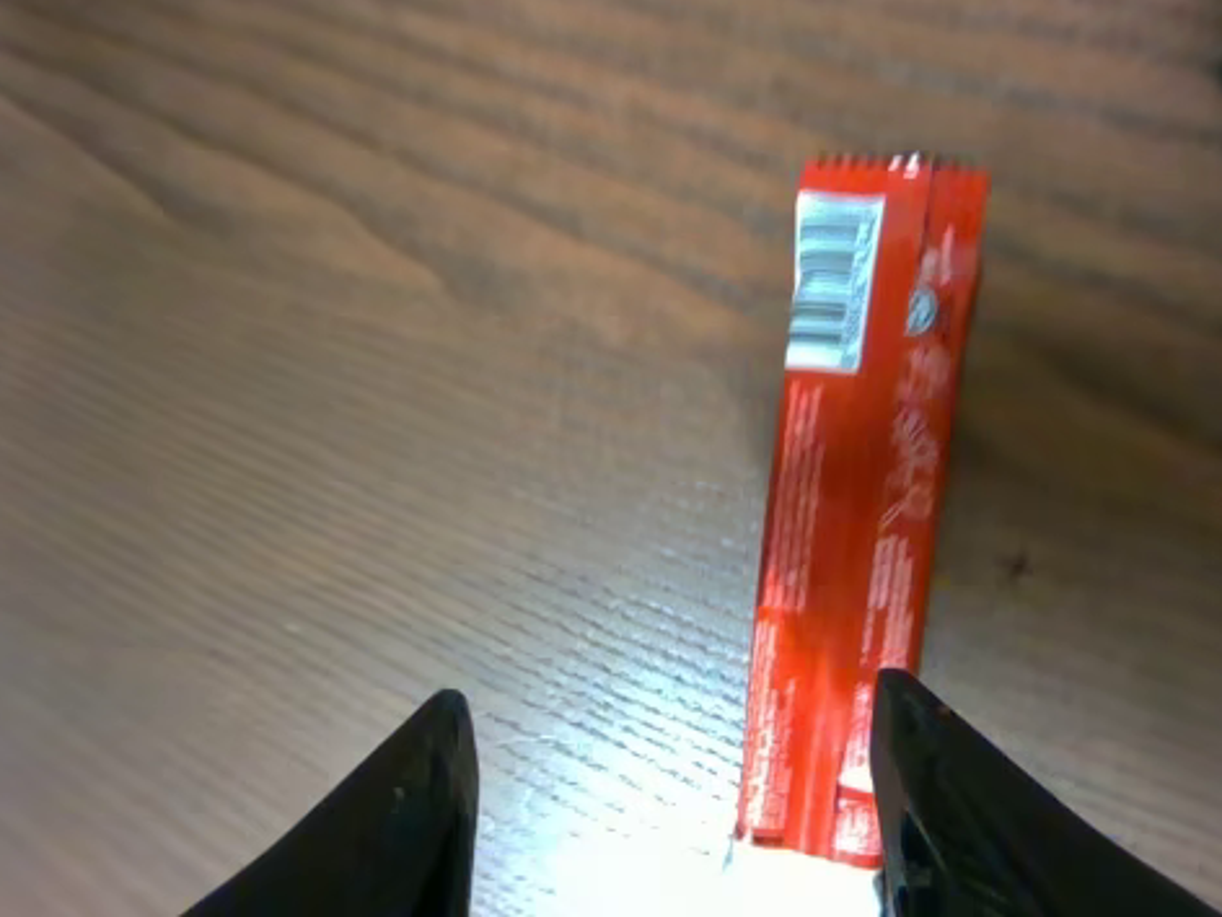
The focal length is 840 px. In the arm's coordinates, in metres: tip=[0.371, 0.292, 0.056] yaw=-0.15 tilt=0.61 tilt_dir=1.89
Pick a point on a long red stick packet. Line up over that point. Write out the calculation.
Long red stick packet: pixel (886, 205)
Where the gripper would land: (756, 674)
Error right in the image ~ 0.025 m
Error up in the image ~ 0.085 m
Image right, in the arm's axes = (cos(yaw), sin(yaw)) = (cos(-0.15), sin(-0.15)) = (0.989, -0.149)
Image up, in the arm's axes = (-sin(yaw), cos(yaw)) = (0.149, 0.989)
Move = error right * image right + error up * image up = 0.025 * (0.989, -0.149) + 0.085 * (0.149, 0.989) = (0.037, 0.080) m
Target = tip + move = (0.371, 0.292) + (0.037, 0.080) = (0.408, 0.372) m
Distance to move = sqrt(0.037**2 + 0.080**2) = 0.088 m
Already lined up (within 0.02 m)? 0.088 >= 0.02, so no
